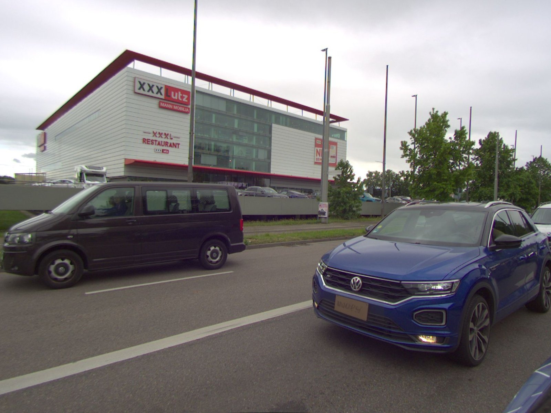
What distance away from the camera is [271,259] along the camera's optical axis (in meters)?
9.19

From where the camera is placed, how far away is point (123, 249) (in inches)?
260

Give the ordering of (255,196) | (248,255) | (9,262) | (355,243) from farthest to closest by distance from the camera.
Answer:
(255,196)
(248,255)
(9,262)
(355,243)

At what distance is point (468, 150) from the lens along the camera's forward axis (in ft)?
111

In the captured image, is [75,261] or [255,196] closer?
[75,261]

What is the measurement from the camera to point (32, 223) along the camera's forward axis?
234 inches

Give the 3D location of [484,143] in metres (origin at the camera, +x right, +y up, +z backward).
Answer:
(26.98, 7.90, -44.38)

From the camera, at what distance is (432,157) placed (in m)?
34.4

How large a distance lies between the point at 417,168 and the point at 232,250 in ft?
100

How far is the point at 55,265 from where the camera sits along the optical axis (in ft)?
19.7

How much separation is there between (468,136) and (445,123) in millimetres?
2961

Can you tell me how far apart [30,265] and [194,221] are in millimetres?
3020

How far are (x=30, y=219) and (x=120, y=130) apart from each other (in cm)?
7128

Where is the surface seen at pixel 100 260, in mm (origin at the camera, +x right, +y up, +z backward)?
(-3308, -972, -6409)

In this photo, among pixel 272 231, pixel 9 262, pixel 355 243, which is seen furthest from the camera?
pixel 272 231

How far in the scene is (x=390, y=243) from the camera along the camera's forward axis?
400 centimetres

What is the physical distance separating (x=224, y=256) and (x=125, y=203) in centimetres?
244

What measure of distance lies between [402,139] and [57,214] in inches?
1309

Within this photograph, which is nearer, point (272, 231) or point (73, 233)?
point (73, 233)

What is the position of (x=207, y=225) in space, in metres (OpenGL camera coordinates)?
(-1.54, -0.41, -7.64)

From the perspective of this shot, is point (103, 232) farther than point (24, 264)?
Yes

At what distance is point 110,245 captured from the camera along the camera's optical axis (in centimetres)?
646

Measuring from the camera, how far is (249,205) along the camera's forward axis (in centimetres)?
2396
